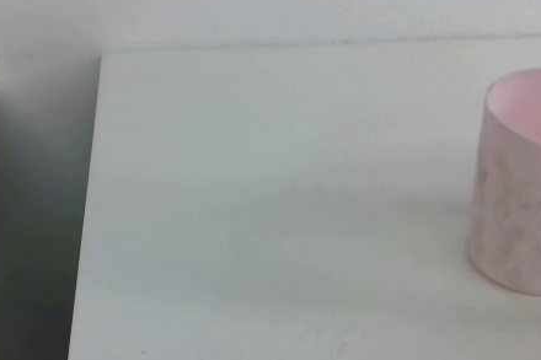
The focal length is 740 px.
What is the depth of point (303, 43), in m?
0.578
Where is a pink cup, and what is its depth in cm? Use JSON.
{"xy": [535, 180], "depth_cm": 30.7}
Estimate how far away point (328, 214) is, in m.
0.405
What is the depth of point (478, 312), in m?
0.345
